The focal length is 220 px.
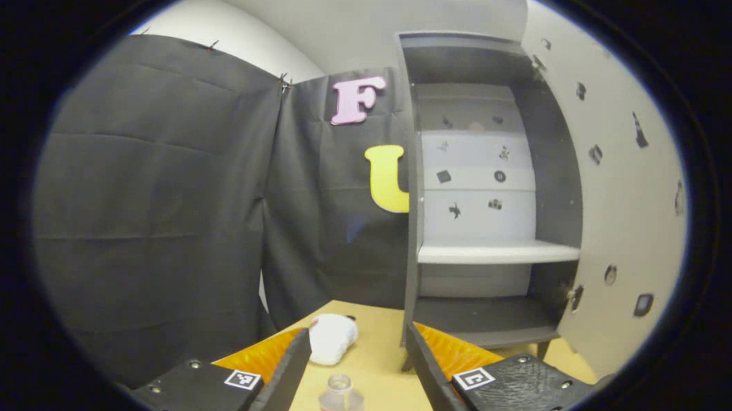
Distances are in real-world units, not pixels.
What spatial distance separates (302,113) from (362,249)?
937 millimetres

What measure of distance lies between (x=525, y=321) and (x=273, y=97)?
1726 mm

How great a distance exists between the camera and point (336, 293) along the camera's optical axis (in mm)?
921

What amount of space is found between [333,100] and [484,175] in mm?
942

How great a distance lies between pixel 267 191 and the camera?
1.07 meters

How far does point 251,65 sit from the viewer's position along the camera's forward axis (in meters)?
0.99

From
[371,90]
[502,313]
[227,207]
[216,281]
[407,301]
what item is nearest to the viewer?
[407,301]

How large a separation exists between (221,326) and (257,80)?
5.209 feet

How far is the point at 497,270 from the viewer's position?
577mm

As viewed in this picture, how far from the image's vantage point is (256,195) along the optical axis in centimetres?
105.1

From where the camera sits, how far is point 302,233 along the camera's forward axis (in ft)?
3.27

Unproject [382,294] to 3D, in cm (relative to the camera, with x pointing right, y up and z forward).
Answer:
(7.4, -42.3, 85.6)

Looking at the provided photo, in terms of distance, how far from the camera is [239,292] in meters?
0.85

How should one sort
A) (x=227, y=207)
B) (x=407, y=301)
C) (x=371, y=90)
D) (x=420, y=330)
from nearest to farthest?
(x=420, y=330) < (x=407, y=301) < (x=227, y=207) < (x=371, y=90)

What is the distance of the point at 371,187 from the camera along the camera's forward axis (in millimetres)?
925

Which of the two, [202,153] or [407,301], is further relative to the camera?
[202,153]

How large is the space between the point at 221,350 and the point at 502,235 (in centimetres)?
131.7

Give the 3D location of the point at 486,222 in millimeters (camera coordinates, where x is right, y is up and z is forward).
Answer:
(380, -55, 616)

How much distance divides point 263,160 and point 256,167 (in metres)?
0.08

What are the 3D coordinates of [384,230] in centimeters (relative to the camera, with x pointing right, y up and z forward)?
(7.5, -11.4, 88.5)

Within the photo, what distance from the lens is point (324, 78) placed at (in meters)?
1.19

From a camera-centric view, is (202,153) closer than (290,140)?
Yes
